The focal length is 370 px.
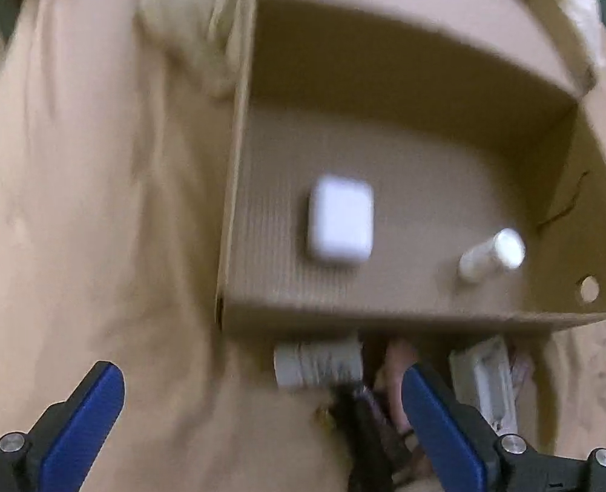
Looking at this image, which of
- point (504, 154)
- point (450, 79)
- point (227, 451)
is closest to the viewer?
point (227, 451)

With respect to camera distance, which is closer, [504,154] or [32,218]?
[32,218]

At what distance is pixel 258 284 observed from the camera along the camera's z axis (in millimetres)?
224

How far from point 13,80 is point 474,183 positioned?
0.42 metres

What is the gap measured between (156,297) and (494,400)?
8.62 inches

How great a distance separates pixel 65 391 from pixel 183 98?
222 millimetres

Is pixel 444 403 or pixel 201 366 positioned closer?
pixel 444 403

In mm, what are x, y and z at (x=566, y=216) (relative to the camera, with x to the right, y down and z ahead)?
(237, -28, 272)

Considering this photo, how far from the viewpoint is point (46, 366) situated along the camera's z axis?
173mm

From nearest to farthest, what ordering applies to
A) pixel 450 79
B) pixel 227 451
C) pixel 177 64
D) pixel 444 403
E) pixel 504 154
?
pixel 444 403 < pixel 227 451 < pixel 450 79 < pixel 177 64 < pixel 504 154

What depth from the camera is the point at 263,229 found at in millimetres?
238

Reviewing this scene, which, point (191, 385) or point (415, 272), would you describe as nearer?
point (191, 385)

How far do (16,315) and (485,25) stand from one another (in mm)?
385

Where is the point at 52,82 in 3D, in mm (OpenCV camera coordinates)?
(-205, -141, 239)

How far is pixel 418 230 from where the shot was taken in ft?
0.87

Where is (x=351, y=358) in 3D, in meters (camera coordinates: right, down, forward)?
(0.028, 0.062, 0.201)

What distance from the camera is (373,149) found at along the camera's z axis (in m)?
0.28

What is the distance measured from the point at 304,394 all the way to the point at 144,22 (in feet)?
1.11

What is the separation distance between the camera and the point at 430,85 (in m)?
0.25

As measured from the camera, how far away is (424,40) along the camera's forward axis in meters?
0.21

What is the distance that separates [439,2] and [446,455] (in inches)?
10.85

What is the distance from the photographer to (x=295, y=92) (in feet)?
0.85

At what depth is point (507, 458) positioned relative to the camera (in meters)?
0.06
